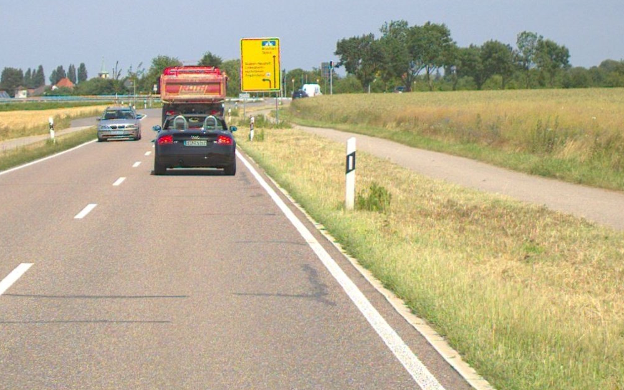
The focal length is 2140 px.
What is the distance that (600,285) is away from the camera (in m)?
18.3

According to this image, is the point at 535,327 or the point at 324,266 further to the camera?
the point at 324,266

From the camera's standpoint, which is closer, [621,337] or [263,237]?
[621,337]

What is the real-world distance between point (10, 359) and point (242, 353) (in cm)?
144

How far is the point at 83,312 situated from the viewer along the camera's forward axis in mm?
15432

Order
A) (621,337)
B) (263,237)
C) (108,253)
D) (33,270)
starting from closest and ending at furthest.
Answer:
(621,337), (33,270), (108,253), (263,237)

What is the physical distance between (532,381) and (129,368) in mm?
2317

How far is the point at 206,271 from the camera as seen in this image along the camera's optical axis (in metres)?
19.3

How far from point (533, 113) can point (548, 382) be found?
56355 mm

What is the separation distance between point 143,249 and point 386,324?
7306mm

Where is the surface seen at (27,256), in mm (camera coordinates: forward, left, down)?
(20951, 2805, 601)

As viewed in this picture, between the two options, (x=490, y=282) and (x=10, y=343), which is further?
(x=490, y=282)

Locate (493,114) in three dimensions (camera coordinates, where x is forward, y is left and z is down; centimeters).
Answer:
(7998, -676, -299)

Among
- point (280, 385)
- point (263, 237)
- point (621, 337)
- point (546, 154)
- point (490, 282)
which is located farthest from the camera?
point (546, 154)

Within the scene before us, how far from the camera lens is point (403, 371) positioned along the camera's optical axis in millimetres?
12168

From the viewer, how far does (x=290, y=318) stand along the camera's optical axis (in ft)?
50.0

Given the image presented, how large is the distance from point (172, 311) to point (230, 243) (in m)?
7.53

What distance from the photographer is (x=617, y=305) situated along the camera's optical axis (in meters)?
15.4

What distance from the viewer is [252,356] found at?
12896 mm

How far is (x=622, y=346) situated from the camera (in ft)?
43.6

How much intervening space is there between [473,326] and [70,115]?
64977 mm

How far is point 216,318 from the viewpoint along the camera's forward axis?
49.5ft

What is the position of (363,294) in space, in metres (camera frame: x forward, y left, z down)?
(17.44, -0.42, 0.81)
